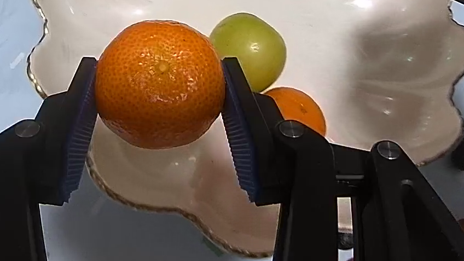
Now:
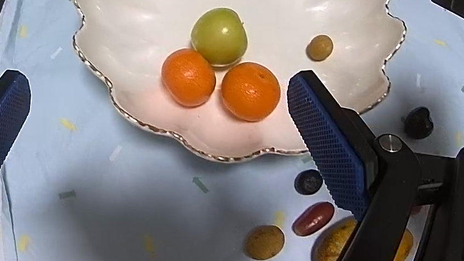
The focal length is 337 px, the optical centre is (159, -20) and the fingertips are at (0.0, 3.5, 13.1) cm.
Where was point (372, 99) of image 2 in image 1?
[444, 142]
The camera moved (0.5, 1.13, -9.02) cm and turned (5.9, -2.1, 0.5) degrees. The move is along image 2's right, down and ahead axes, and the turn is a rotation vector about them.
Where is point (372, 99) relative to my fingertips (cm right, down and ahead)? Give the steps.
Same point in image 1: (444, 142)
Lens distortion: too large to triangulate
Depth ≈ 18.7 cm
Right of the camera ≈ 14.6 cm
Down from the camera ≈ 8.2 cm
Offset = (right, down, depth) − fingertips = (14.6, 8.2, 18.7) − (0.0, 3.5, 13.1) = (14.6, 4.7, 5.6) cm
Between the fingers? no
